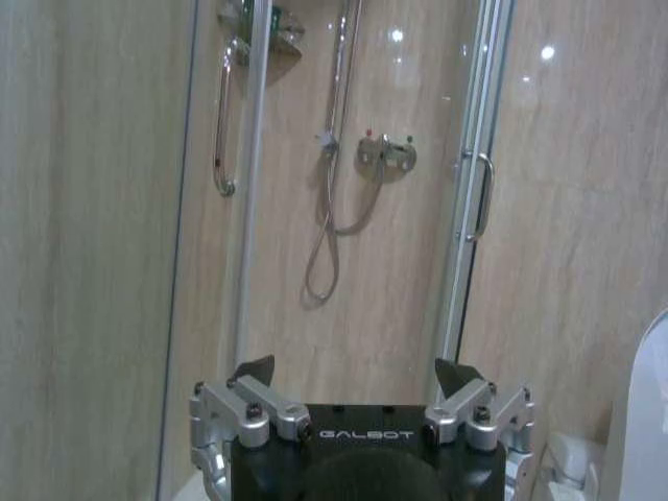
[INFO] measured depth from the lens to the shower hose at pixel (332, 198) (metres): 1.16
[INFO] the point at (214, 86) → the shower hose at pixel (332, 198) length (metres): 0.46
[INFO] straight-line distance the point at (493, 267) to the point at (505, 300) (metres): 0.09
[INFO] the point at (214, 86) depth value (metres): 1.05
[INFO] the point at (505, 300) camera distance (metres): 1.09
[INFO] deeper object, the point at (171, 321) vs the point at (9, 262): point at (171, 321)
